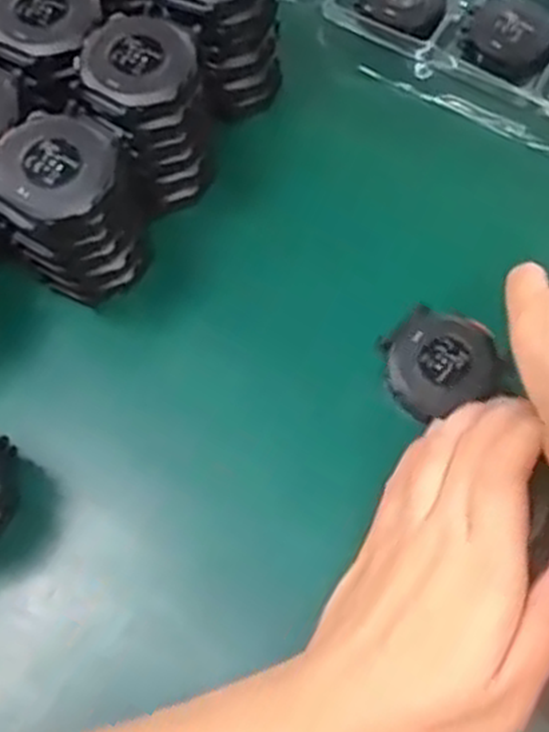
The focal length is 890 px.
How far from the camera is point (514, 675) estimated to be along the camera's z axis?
0.301 m

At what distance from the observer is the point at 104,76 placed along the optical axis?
0.365 m

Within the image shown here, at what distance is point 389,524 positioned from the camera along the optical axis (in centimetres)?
34.7

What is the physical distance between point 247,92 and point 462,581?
26.0 cm

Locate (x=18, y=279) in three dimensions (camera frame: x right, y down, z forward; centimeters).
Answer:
(-11.7, -4.0, 41.4)

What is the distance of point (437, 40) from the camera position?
0.444 m

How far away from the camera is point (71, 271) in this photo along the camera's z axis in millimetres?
384

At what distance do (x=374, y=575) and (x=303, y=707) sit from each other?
0.054m

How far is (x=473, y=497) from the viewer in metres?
0.325

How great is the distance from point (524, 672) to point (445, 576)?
0.040m

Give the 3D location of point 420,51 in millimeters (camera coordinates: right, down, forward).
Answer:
(74, -160, 443)

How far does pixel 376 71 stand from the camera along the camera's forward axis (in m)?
0.459

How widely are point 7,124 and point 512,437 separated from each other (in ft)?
0.759

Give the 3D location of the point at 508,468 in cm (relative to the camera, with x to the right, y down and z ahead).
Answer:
(8.5, 3.7, 32.4)

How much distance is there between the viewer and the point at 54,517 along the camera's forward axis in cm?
41.4

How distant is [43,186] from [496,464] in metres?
0.201

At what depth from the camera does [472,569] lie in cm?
31.0

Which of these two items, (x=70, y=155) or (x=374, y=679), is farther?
(x=70, y=155)

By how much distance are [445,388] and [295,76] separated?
188 millimetres
